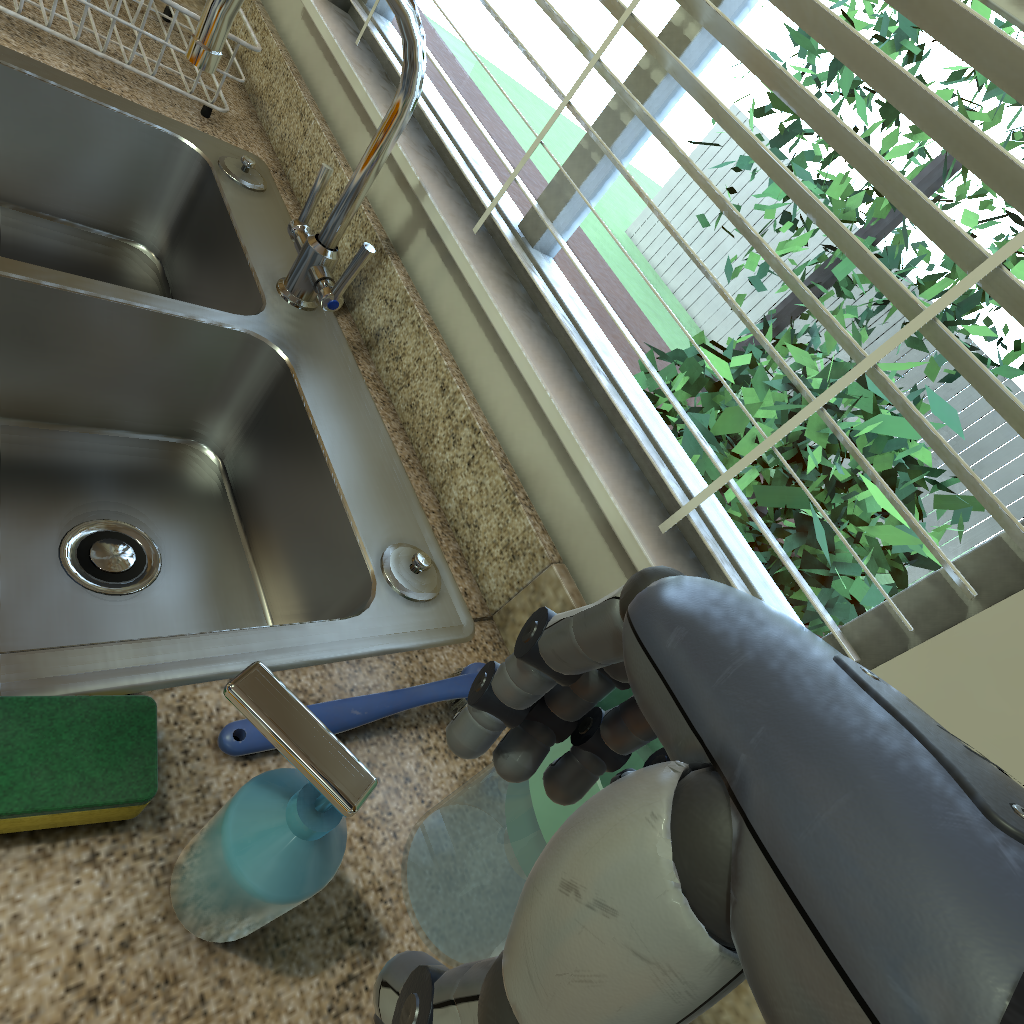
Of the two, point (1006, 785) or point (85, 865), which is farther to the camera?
point (85, 865)

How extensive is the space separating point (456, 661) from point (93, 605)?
1.128 ft

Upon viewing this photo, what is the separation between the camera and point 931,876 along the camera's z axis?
2.63 inches

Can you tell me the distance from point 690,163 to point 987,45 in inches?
8.49

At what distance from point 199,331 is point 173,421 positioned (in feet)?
0.432

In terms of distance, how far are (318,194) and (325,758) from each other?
720mm

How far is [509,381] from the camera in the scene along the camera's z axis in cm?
73.4

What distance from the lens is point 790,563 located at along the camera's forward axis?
1.816 ft

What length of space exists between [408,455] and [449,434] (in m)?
0.063

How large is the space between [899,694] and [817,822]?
0.125 feet

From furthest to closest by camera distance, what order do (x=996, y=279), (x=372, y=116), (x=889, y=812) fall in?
1. (x=372, y=116)
2. (x=996, y=279)
3. (x=889, y=812)

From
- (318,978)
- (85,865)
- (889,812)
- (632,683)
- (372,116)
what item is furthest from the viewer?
(372,116)

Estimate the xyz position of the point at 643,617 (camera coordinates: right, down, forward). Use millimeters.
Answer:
(24, 20, 126)

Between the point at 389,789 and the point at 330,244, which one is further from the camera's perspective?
the point at 330,244

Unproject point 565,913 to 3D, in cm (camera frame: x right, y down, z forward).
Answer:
(0.7, 5.5, 9.4)

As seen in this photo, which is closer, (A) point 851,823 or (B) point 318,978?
(A) point 851,823

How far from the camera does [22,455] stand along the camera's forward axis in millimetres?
684

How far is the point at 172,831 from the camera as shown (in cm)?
41.3

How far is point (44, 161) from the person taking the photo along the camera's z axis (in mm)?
863

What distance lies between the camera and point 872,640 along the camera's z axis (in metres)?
0.538

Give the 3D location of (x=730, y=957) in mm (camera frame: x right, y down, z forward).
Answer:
(27, 56, 86)

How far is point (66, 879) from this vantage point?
368mm

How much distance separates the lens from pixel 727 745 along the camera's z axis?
9.2cm
